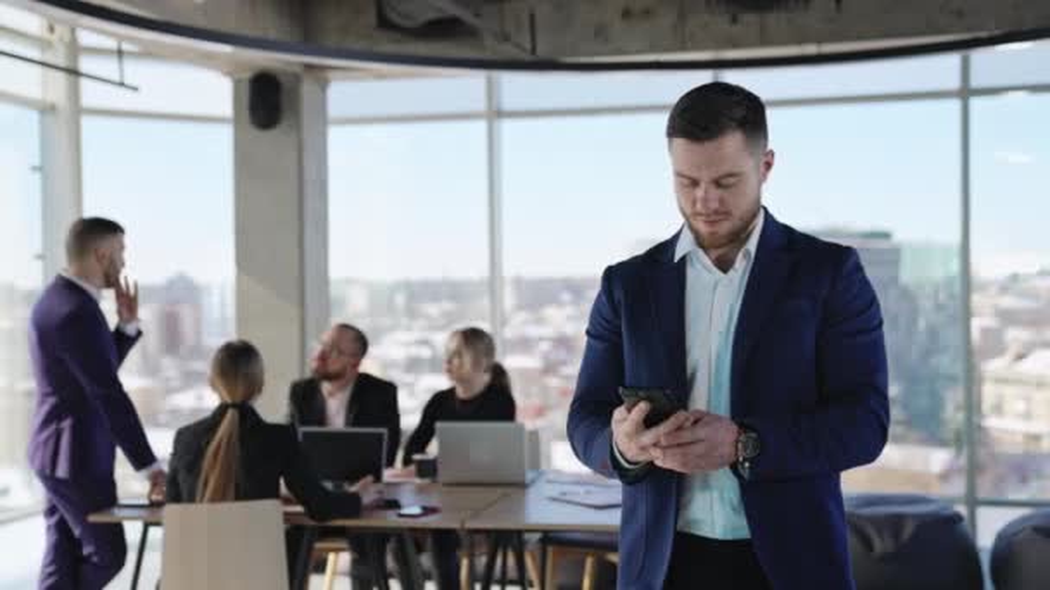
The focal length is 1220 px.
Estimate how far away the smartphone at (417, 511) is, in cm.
513.1
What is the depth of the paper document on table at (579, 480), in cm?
594.1
